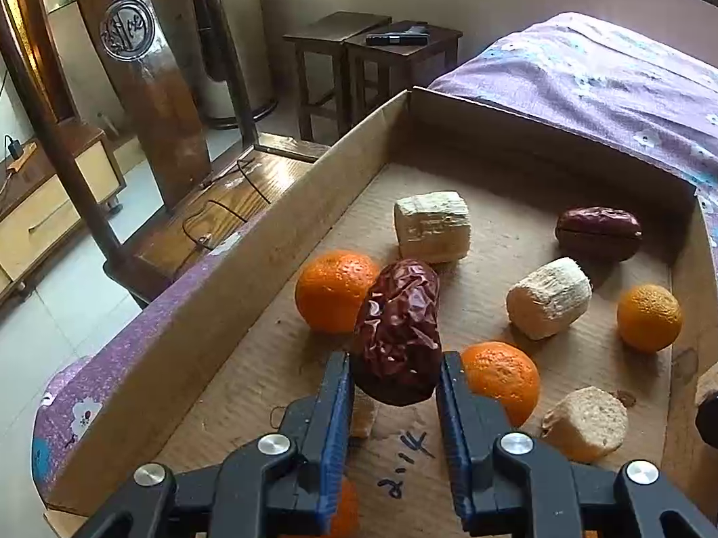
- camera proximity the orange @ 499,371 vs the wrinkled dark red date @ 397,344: The wrinkled dark red date
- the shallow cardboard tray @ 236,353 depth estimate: 17 cm
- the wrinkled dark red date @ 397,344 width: 2 cm
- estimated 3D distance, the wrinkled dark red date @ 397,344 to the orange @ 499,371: 5 cm
